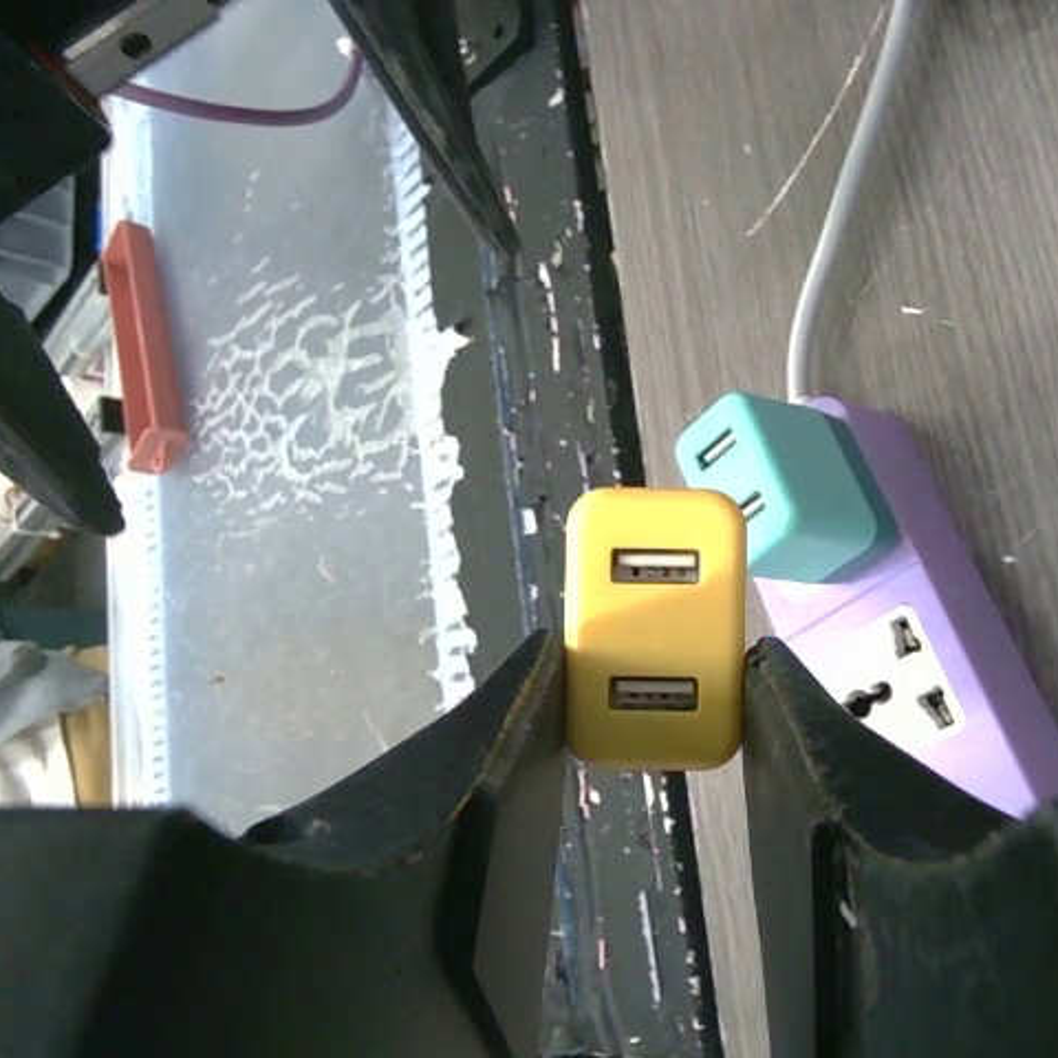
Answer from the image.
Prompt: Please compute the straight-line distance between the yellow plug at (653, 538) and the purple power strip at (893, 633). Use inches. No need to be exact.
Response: About 5 inches

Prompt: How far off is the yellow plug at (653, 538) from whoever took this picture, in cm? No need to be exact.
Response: About 13 centimetres

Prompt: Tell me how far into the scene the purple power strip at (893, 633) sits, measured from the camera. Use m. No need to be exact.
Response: About 0.24 metres

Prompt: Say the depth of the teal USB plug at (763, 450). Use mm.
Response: About 215 millimetres

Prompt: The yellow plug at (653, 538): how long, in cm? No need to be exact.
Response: About 4 centimetres

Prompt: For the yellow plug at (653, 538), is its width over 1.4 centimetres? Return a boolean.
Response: True

